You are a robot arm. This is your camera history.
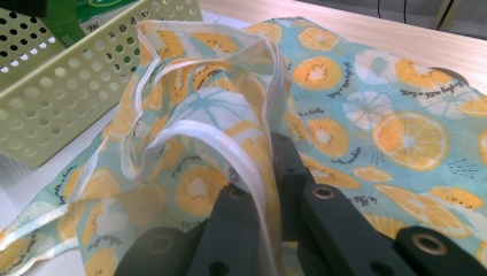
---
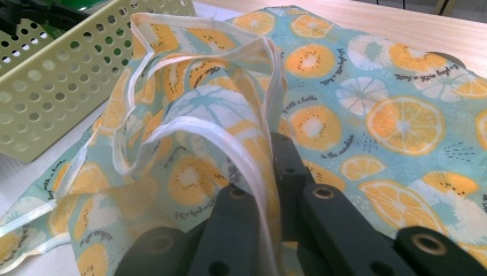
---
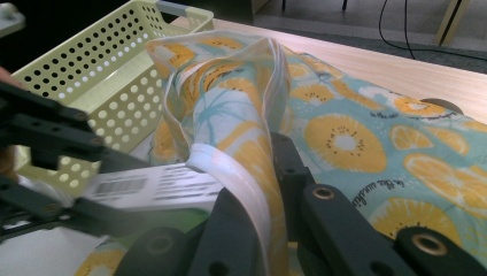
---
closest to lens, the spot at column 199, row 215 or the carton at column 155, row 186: The spot at column 199, row 215.
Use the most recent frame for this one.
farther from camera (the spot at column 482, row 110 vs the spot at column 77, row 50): The spot at column 77, row 50.
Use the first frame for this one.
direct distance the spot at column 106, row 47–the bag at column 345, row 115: 24.5 cm.
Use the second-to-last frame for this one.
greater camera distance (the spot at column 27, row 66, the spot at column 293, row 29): The spot at column 293, row 29.
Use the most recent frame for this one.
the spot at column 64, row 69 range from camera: 40.3 cm.
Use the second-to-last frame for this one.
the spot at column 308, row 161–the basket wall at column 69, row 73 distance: 24.5 cm.
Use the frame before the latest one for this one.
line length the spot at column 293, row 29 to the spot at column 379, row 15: 11.7 cm.
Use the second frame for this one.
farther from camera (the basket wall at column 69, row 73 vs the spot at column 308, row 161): The basket wall at column 69, row 73.
